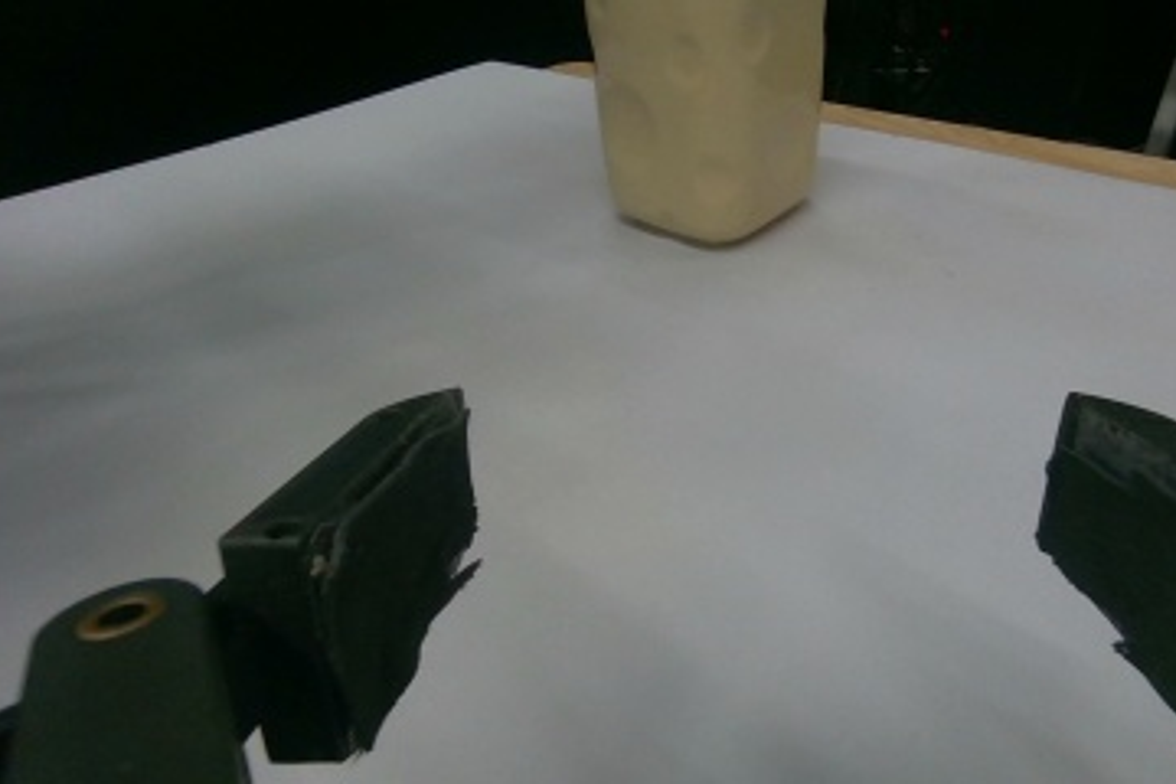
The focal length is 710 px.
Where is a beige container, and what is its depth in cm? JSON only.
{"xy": [707, 63], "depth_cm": 27.0}
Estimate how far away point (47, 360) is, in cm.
28.8
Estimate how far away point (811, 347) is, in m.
0.26
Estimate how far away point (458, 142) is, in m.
0.47
